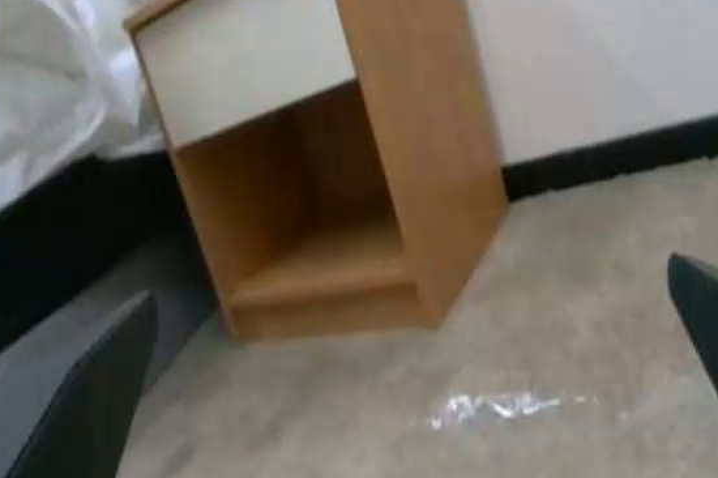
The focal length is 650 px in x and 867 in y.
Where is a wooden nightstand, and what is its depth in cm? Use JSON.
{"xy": [313, 75], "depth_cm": 82.1}
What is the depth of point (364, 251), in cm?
98.7
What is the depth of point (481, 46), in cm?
104.4
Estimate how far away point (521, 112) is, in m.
1.044
